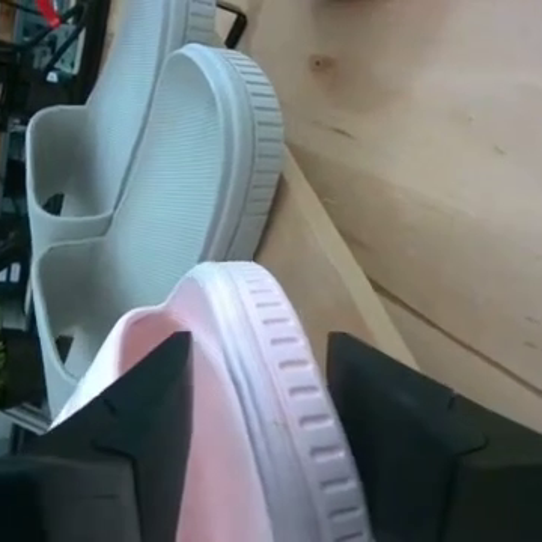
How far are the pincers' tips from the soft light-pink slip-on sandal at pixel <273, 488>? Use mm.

34 millimetres

